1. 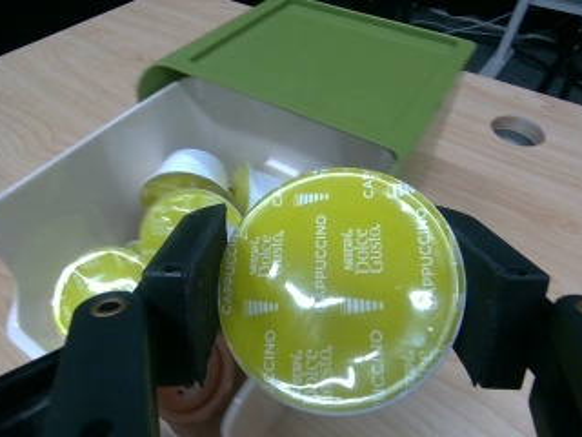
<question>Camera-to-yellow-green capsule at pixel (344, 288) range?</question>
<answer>The depth is 80 millimeters.</answer>
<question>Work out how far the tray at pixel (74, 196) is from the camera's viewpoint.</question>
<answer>It's about 192 millimeters away.</answer>
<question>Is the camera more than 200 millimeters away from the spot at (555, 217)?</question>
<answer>yes</answer>
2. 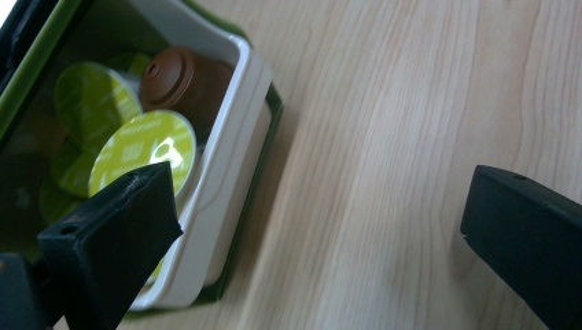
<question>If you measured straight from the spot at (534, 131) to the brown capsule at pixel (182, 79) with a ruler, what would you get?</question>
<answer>It's about 149 millimeters.</answer>
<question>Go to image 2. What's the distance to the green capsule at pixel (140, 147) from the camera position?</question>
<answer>The depth is 130 millimeters.</answer>
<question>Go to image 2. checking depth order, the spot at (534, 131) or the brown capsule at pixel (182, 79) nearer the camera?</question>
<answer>The spot at (534, 131) is closer.</answer>
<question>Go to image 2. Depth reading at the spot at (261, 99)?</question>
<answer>Around 154 millimeters.</answer>
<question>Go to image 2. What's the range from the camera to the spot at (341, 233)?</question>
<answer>Approximately 148 millimeters.</answer>
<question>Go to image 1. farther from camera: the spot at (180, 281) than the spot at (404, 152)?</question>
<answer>no</answer>
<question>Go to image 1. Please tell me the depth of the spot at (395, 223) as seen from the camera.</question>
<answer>I'd estimate 82 millimeters.</answer>
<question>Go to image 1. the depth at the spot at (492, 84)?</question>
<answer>Estimated at 444 millimeters.</answer>
